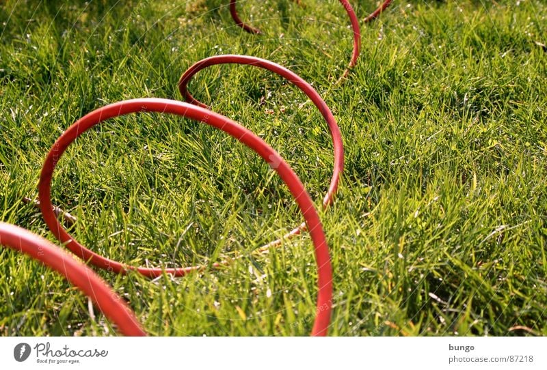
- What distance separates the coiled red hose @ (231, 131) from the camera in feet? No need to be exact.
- 4 feet
